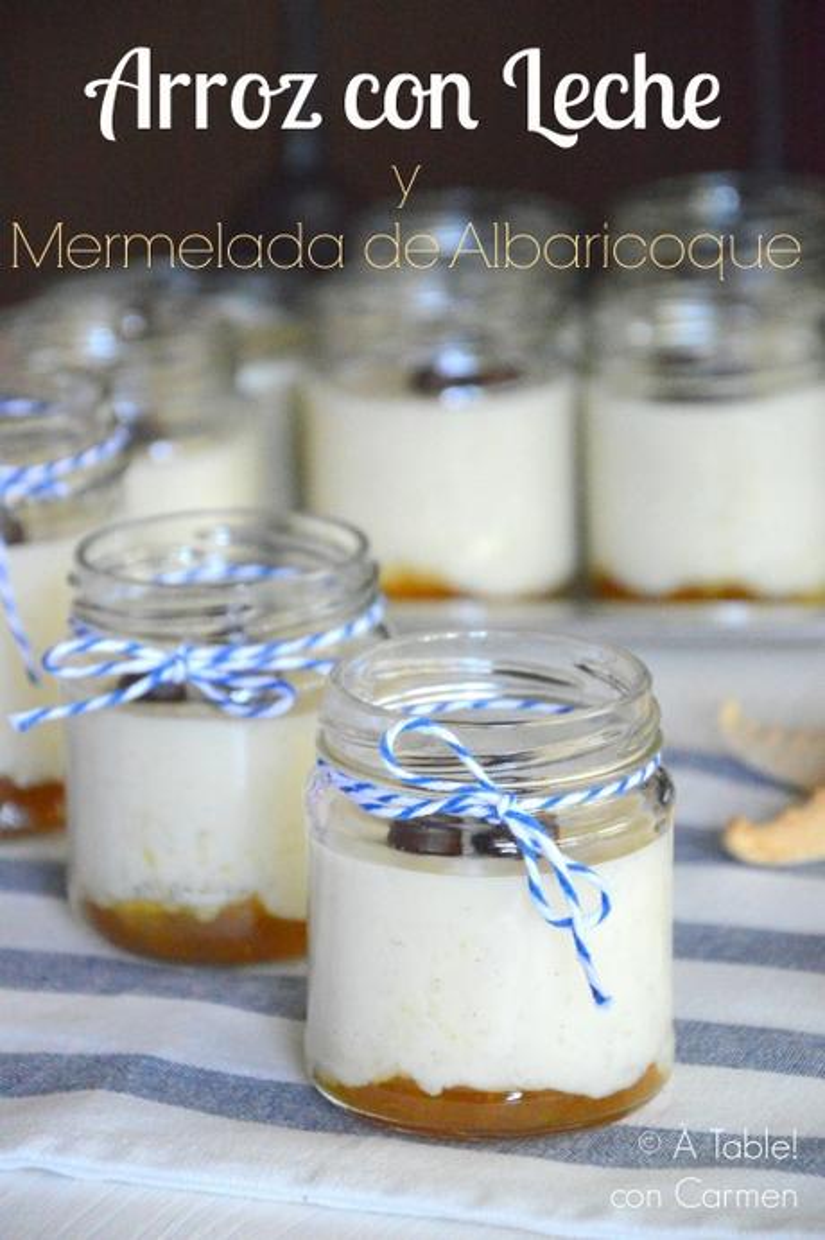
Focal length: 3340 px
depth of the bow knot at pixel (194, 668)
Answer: Around 61.8 centimeters.
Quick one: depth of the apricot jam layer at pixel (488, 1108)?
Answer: Around 56.1 centimeters.
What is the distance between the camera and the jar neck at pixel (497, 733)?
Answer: Around 56.3 centimeters.
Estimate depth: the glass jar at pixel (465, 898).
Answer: Around 55.4 centimeters.
